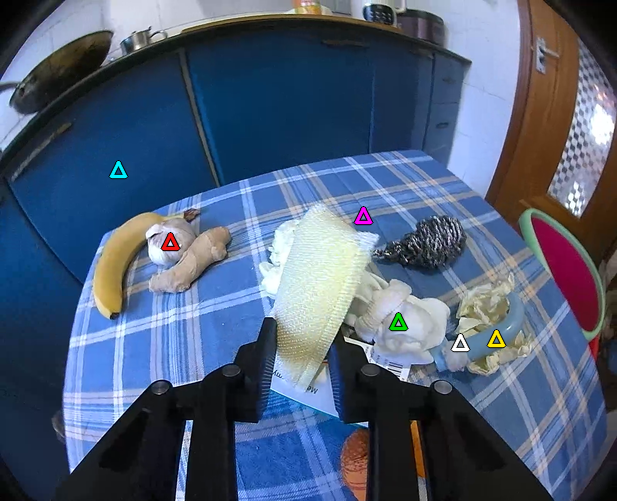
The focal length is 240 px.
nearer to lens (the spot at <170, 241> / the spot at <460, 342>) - the spot at <460, 342>
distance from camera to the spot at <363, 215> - 23.5 cm
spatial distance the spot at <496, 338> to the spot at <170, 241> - 26.9 cm
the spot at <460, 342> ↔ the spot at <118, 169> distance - 49.4 cm
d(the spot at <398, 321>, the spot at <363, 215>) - 14.4 cm
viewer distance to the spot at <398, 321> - 11.5 cm
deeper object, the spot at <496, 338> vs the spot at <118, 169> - the spot at <118, 169>
